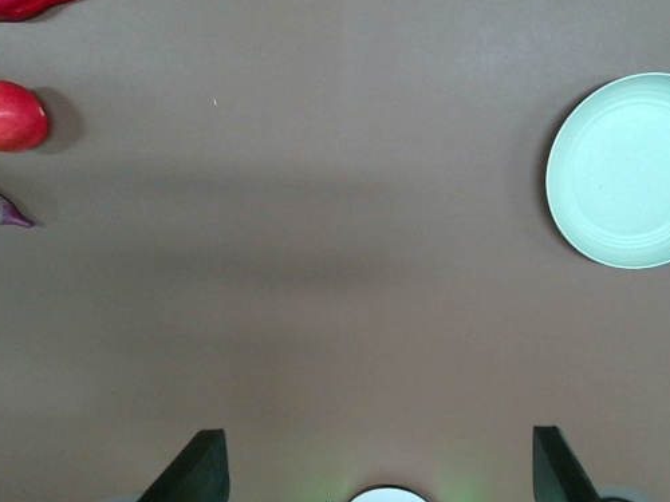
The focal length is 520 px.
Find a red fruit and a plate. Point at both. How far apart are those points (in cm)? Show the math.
Red fruit: at (14, 115), depth ≈ 55.2 cm
Plate: at (647, 158), depth ≈ 60.8 cm
Difference across the image ≈ 70.7 cm
Depth difference = 60.8 - 55.2 = 5.6 cm
Straight-line distance = √(difference across the image² + depth difference²) = √(70.7² + 5.6²) = 70.9 cm
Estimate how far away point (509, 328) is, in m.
0.672
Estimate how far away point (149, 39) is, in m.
0.581
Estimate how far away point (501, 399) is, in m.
0.701
